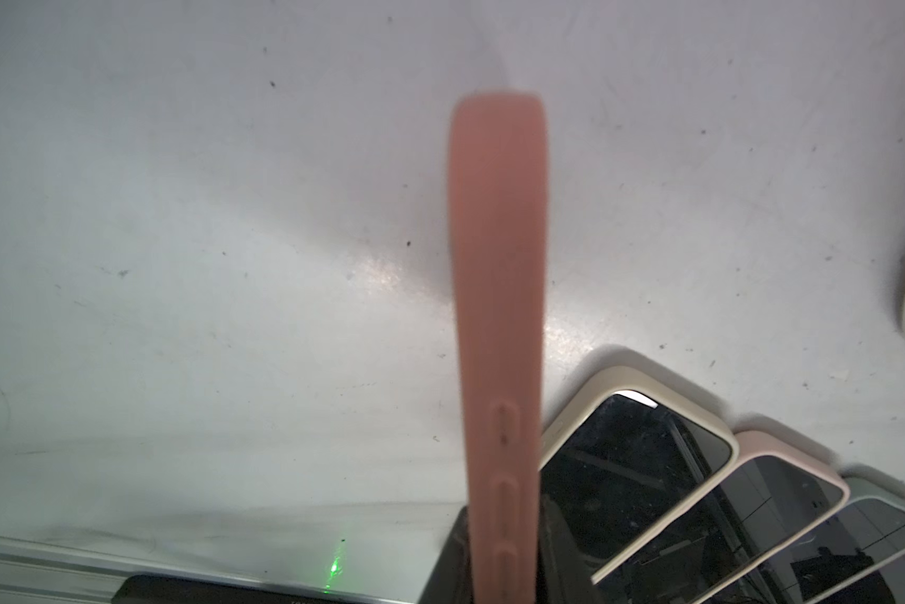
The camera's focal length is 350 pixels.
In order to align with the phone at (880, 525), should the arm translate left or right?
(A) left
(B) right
(B)
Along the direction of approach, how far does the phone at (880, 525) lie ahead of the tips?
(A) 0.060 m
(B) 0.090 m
(A)
